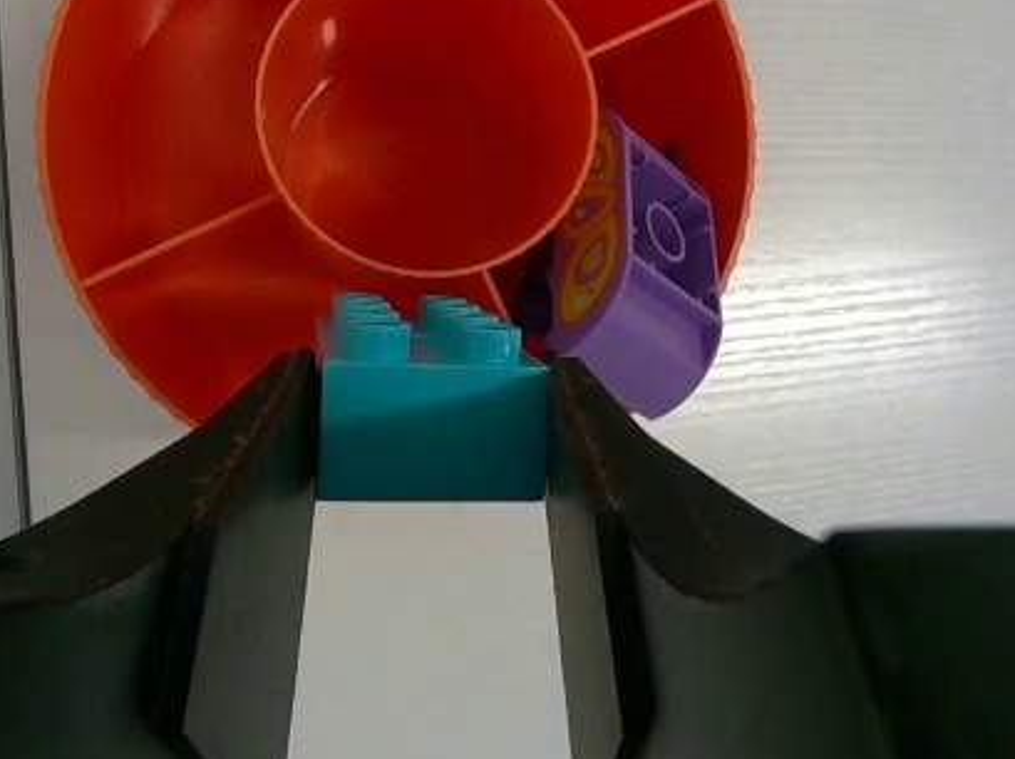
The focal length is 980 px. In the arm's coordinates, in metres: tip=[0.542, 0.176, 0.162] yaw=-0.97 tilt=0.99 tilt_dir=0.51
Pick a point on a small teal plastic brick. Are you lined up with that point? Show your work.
Small teal plastic brick: pixel (435, 408)
Where the gripper would land if lowered straight down: (432, 380)
Offset right in the image: about 0.000 m
Offset up in the image: about -0.004 m
Image right, in the arm's axes = (cos(yaw), sin(yaw)) = (cos(-0.97), sin(-0.97)) = (0.565, -0.825)
Image up, in the arm's axes = (-sin(yaw), cos(yaw)) = (0.825, 0.565)
Move = offset right * image right + offset up * image up = 0.000 * (0.565, -0.825) + (-0.004) * (0.825, 0.565) = (-0.003, -0.002) m
Target = tip + move = (0.542, 0.176) + (-0.003, -0.002) = (0.539, 0.174) m
Length of the move = sqrt((-0.003)^2 + (-0.002)^2) = 0.004 m
Lined up (within 0.02 m)? 0.004 < 0.02, so yes
